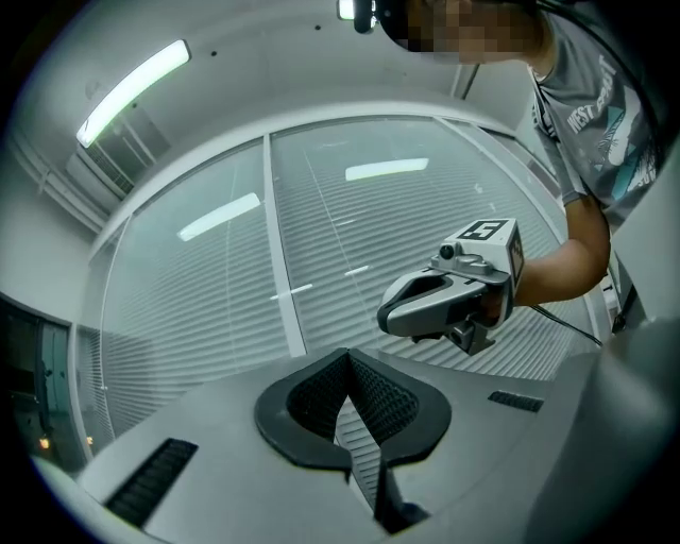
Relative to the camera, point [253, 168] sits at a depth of 66 centimeters.
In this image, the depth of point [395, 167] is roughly 61 centimeters.
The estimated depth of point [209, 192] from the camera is 62 centimeters.
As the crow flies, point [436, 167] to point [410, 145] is 22 centimeters.
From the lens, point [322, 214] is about 52 centimeters away.
